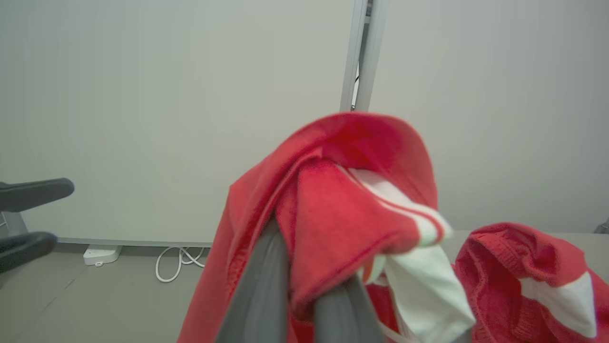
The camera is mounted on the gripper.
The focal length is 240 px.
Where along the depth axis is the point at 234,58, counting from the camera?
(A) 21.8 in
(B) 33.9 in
A
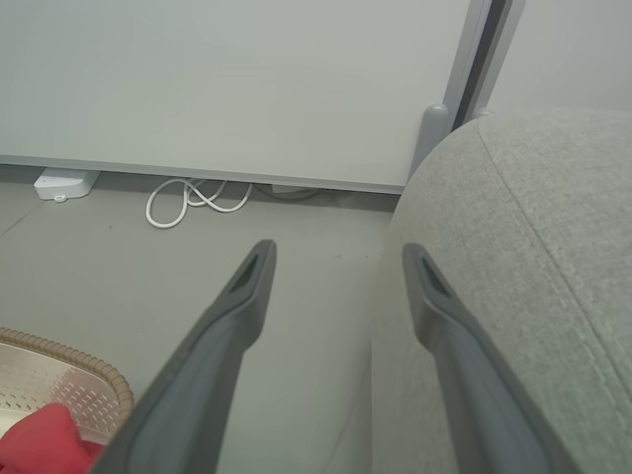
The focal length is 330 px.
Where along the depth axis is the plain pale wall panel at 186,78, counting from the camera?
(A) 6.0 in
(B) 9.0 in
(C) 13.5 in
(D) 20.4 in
D
